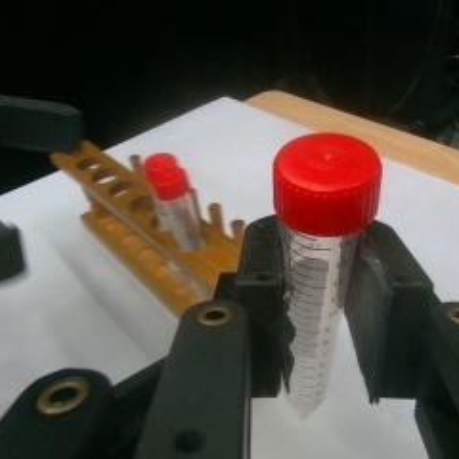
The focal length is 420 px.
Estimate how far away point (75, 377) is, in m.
0.06
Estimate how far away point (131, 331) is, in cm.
31.8
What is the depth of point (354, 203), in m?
0.07
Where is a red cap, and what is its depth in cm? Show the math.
Pixel: (327, 167)
Edges: (274, 185), (379, 185)
Size in the image = 379 - 274 = 105 px
True size ~ 1.8 cm
Depth = focal length * true size / size in the image = 420 * 1.8 / 105 = 7.2 cm
